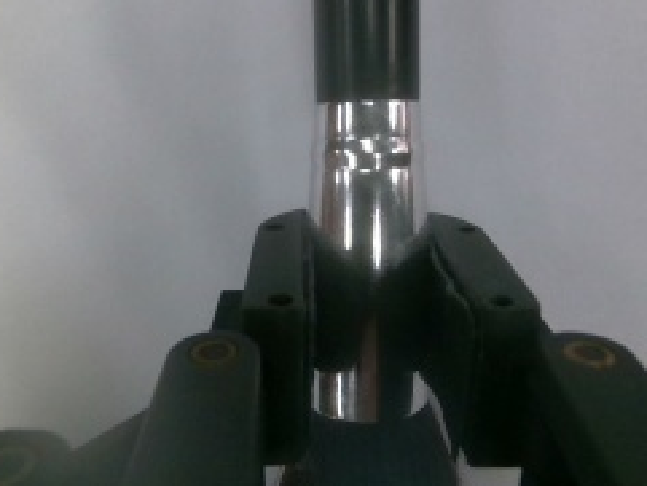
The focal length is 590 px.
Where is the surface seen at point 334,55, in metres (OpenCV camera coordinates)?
(0.001, -0.024, 0.074)

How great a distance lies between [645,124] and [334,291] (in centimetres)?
8.0

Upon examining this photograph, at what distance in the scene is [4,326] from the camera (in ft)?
0.436

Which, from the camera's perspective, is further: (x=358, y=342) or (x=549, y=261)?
(x=549, y=261)

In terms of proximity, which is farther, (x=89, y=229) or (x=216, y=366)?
(x=89, y=229)

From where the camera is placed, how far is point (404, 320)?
3.29 inches

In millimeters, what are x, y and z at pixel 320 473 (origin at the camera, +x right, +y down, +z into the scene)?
(0, 32, 81)

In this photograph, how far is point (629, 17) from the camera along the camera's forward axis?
11.7 cm

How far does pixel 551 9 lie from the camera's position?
4.61 inches

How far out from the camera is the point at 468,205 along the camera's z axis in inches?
4.87

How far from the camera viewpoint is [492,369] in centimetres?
7.1

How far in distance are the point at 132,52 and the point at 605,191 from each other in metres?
0.104

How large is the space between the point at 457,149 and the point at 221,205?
5.2 centimetres

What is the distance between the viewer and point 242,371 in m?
0.065

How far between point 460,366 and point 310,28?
7.8cm

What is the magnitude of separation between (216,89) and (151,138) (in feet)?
0.058

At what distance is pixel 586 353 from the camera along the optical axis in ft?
0.223

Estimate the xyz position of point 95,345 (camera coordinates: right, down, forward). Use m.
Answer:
(-0.052, 0.023, 0.132)

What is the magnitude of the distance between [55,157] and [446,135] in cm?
8.5

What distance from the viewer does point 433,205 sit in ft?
0.407

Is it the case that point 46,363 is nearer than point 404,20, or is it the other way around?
point 404,20
